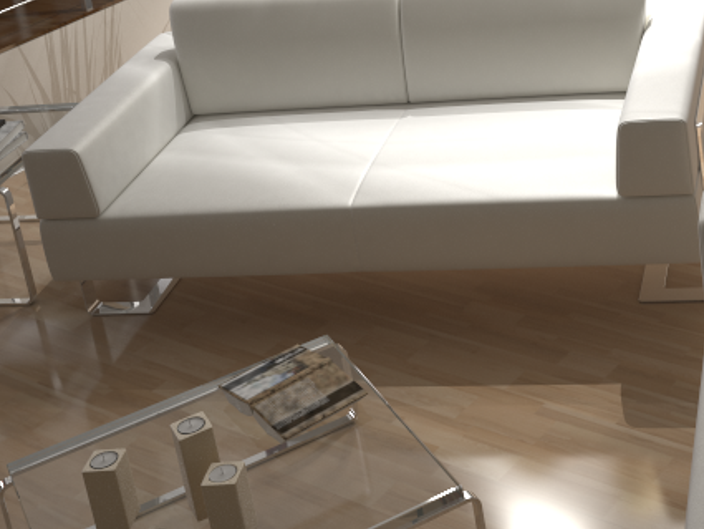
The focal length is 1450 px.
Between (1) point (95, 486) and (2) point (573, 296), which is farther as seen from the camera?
(2) point (573, 296)

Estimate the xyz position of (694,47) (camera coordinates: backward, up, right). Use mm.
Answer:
(-3789, 557, 908)

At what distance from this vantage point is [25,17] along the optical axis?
18.2ft

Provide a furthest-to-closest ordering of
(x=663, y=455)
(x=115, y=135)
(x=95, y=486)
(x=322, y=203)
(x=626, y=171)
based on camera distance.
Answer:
1. (x=115, y=135)
2. (x=322, y=203)
3. (x=626, y=171)
4. (x=663, y=455)
5. (x=95, y=486)

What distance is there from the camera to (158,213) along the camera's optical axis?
3.98 m

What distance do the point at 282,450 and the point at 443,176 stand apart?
37.1 inches

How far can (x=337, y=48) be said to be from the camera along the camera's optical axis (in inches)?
168

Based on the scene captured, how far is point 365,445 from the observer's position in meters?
3.12

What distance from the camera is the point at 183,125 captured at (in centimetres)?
447

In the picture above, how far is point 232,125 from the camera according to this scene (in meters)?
4.38

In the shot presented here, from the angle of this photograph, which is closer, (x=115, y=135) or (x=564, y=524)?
(x=564, y=524)

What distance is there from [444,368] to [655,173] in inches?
28.7

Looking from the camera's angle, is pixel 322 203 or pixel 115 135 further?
pixel 115 135

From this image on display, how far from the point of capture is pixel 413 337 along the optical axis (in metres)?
3.93

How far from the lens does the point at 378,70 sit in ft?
14.0

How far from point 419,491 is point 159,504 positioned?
1.71ft

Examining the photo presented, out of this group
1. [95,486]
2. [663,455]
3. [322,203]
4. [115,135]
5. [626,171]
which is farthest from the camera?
[115,135]

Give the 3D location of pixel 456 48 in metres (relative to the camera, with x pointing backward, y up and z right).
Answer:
(-4.16, 0.60, 0.29)

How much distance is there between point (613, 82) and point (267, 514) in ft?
5.51

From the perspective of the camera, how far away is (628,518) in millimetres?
3149

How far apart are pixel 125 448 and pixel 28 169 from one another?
103 centimetres

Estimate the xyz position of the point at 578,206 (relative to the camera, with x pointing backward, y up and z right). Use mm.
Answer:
(-3601, 134, 555)

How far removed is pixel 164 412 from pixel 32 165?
952mm
